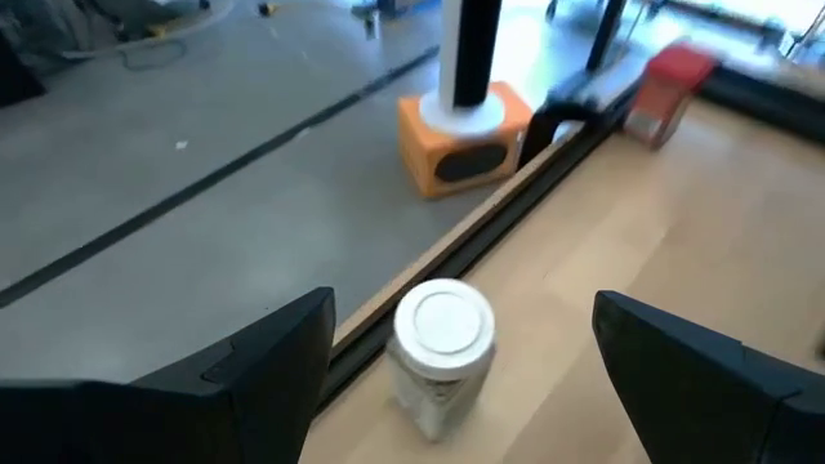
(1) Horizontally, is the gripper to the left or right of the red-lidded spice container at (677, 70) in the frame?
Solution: Left.
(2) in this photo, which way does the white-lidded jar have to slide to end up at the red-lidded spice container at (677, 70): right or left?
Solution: Right.
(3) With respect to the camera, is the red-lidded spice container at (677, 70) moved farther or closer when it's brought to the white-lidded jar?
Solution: Closer.
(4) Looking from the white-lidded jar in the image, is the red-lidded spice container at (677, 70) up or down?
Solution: Up.
